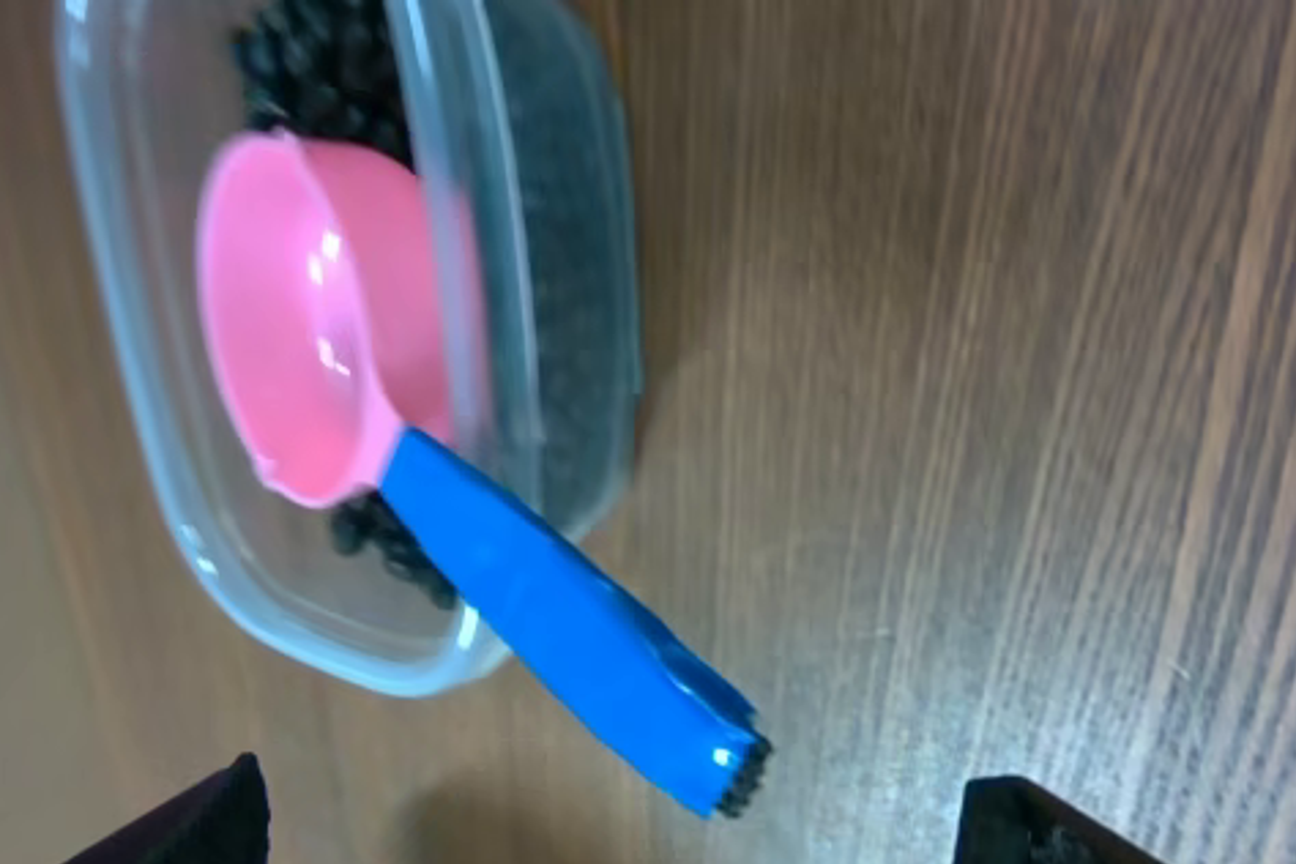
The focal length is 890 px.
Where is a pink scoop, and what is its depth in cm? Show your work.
Pixel: (340, 222)
Edge pixels: (299, 139), (344, 497)
Size in pixels = sqrt((344 - 299)**2 + (497 - 139)**2) = 361 px
True size ~ 7.0 cm
Depth = focal length * true size / size in pixels = 890 * 7.0 / 361 = 17.3 cm
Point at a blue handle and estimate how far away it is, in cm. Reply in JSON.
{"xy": [663, 709], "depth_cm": 12.5}
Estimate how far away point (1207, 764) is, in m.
0.17
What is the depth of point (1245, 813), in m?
0.17
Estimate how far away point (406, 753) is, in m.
0.33
